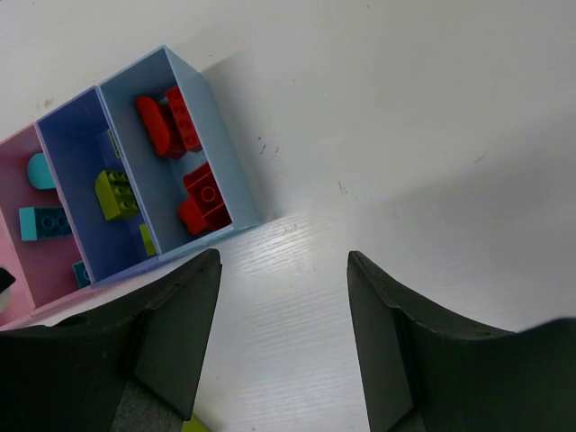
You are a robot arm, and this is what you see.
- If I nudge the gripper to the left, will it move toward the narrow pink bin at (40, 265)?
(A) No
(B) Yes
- B
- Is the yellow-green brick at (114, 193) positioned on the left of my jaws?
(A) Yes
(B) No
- A
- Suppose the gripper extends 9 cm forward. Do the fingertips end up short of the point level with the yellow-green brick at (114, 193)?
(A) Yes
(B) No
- A
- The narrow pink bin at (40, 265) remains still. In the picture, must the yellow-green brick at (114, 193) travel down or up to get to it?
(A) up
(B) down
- B
